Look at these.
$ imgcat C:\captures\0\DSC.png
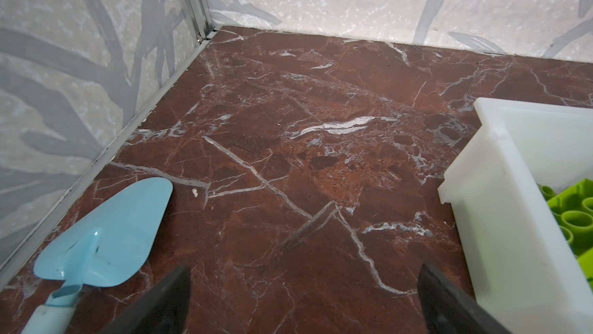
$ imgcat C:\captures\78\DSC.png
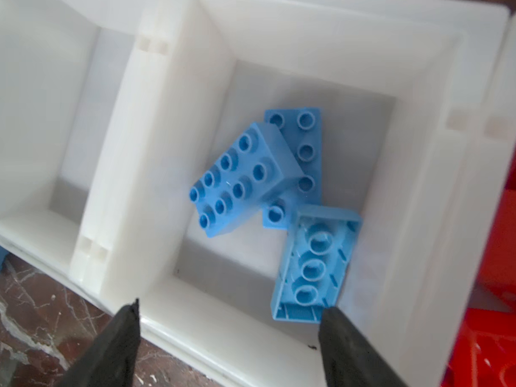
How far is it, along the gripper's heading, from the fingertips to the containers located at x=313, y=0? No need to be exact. approx. 2 inches
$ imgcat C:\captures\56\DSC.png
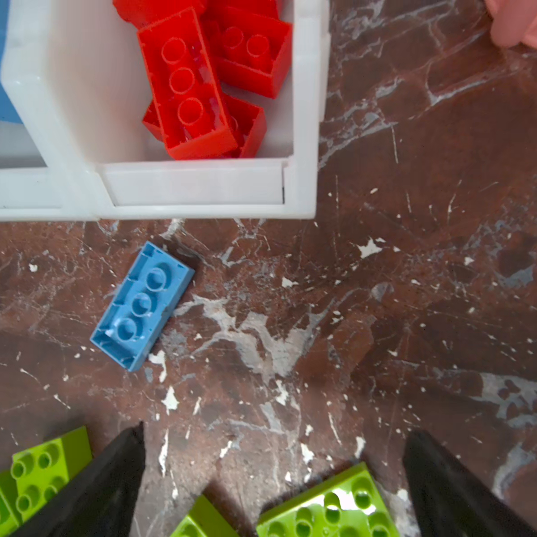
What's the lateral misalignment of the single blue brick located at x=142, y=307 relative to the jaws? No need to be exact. left 3 inches
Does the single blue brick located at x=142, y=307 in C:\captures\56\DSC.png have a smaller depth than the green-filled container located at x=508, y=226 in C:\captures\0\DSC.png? no
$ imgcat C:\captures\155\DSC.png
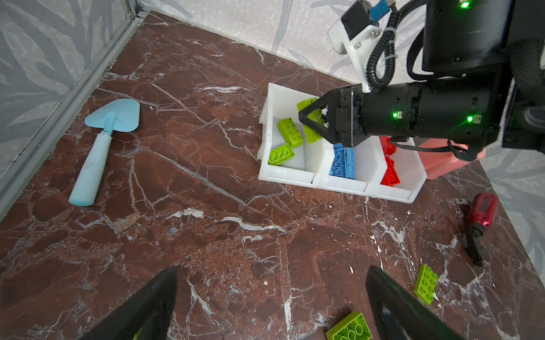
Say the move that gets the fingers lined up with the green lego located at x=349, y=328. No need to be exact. right 5 inches; down 10 inches
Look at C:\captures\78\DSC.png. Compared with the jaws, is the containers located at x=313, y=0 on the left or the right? right
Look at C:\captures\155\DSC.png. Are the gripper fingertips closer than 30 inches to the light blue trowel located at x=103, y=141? yes
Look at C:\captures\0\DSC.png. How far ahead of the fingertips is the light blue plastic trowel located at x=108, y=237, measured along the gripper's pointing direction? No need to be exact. approx. 2 inches
